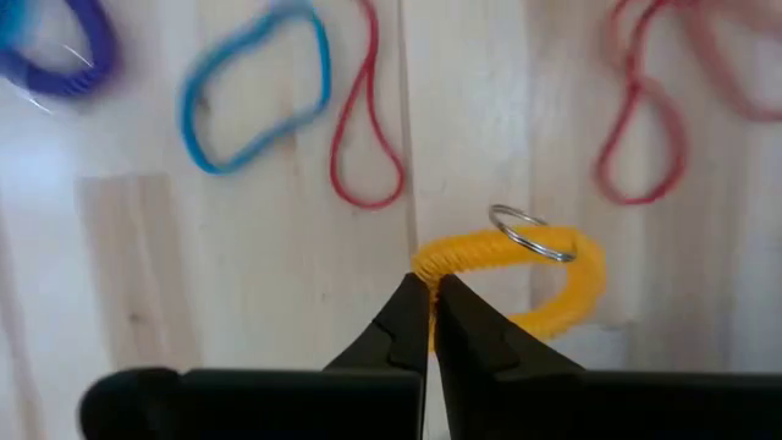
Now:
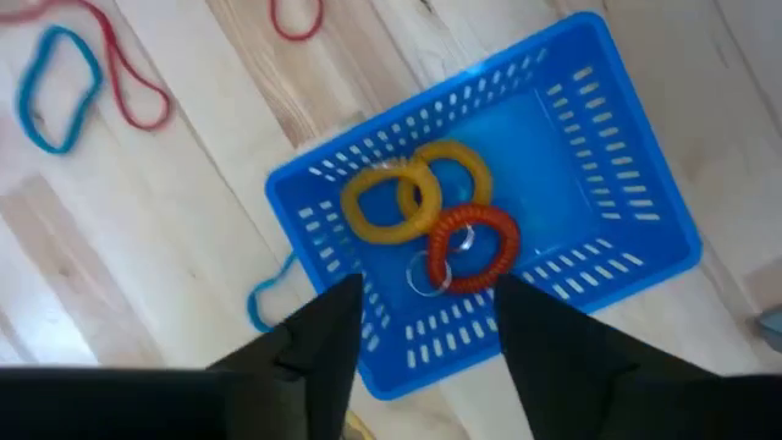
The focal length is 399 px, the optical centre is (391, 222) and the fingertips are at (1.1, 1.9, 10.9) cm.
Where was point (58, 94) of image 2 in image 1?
[251, 93]
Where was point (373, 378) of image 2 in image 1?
out of view
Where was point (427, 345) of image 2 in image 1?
out of view
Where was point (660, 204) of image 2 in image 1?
out of view
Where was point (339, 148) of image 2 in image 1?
out of view
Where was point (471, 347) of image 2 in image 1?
out of view
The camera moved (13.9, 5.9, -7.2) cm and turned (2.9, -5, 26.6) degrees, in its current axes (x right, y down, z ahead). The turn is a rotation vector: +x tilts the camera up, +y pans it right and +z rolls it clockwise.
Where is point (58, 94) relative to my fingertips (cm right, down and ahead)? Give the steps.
In image 1: (251, 93)
Lens distortion: small
Without the rotation = (251, 93) rotated by (-2.9, 5, -26.6) degrees = (253, 183)
Disparity in x = 253 - 58 = 195 px
Pixels from centre = 253 - 391 = -138 px
Depth = (focal length * move right - pixels from centre * move ahead) / disparity = (399 * 13.9 - (-138) * (-7.2)) / 195 = (5546.1 - 993.6) / 195 = 4552.5 / 195 = 23.3 cm
Right of the camera: about -19.7 cm
Down from the camera: about -7.6 cm
From the fingertips = (right, down, depth) - fingertips = (-19.7, -7.6, 23.3) - (1.1, 1.9, 10.9) = (-20.8, -9.5, 12.4) cm
Between the fingers? no
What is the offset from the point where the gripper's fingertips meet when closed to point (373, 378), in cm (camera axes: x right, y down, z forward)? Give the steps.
In image 1: out of view, so can't triangulate
Depth by eye: about 17.7 cm
Right of the camera = (x - centre x) * depth / focal length = (373 - 391) * 17.7 / 399 = -0.8 cm
Down from the camera = (y - centre y) * depth / focal length = (378 - 222) * 17.7 / 399 = 6.9 cm
From the fingertips = (right, down, depth) - fingertips = (-0.8, 6.9, 17.7) - (1.1, 1.9, 10.9) = (-1.9, 5.0, 6.8) cm
Between the fingers? no
